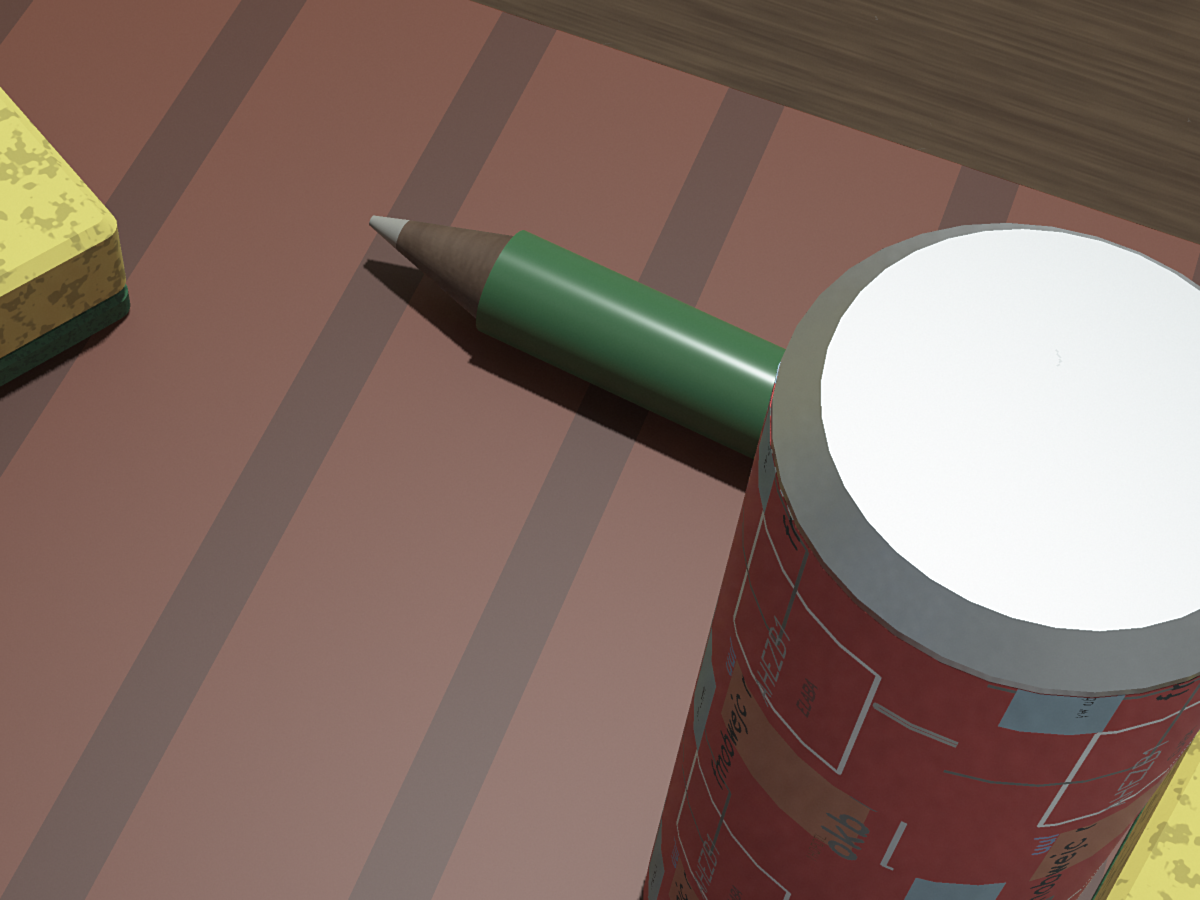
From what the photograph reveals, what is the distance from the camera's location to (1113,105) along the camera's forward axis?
4.135ft

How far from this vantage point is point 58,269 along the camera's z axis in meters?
0.340

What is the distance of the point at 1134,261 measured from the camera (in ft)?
0.697

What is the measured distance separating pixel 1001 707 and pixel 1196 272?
0.212 meters

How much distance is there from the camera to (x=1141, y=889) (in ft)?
0.936

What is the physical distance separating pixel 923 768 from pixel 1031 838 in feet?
0.061

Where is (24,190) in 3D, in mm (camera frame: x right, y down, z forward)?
(-92, -41, 344)

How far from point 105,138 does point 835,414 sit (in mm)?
220

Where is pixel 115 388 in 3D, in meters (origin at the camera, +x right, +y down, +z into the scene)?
(-0.080, -0.010, 0.355)

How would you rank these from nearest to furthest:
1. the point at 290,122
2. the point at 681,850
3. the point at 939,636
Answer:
the point at 939,636 < the point at 681,850 < the point at 290,122

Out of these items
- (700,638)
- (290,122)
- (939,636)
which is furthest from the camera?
(290,122)

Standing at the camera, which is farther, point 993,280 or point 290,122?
point 290,122

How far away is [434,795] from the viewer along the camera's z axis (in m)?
0.320

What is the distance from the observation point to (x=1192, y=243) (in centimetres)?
39.0

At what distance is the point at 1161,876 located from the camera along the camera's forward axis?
0.287 metres

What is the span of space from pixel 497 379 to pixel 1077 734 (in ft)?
0.587

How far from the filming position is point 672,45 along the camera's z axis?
1258mm

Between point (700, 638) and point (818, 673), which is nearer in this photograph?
point (818, 673)

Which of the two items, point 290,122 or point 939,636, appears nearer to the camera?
point 939,636

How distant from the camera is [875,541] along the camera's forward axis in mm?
193

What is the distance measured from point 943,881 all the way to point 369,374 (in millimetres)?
163

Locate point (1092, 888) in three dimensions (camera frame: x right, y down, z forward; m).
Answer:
(0.073, 0.065, 0.320)
